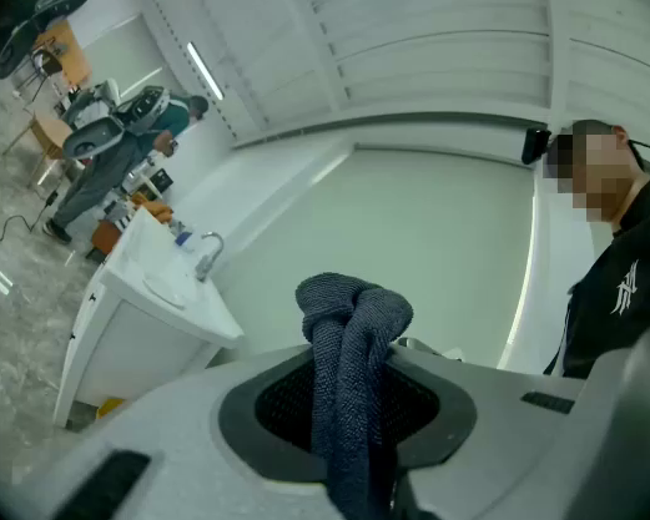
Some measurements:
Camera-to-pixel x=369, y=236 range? About 0.990 m
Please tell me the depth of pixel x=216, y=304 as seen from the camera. About 0.821 m
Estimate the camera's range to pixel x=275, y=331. About 0.850 m
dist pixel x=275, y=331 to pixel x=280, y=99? About 3.221 m
